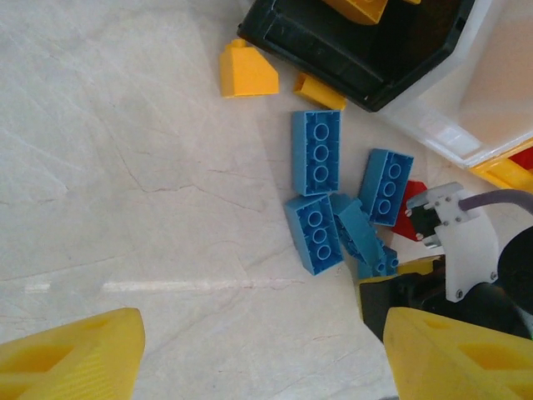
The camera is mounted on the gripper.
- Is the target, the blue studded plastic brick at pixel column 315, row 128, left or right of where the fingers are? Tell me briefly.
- Right, judging by the image.
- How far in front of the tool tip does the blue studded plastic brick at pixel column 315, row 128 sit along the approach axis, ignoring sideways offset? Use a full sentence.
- The blue studded plastic brick at pixel column 315, row 128 is 0.176 meters ahead.
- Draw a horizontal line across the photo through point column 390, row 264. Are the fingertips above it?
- No.
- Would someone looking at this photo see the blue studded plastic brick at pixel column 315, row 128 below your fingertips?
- No.
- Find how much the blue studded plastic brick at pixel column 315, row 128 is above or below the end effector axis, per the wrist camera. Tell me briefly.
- Should be 0.014 meters up.
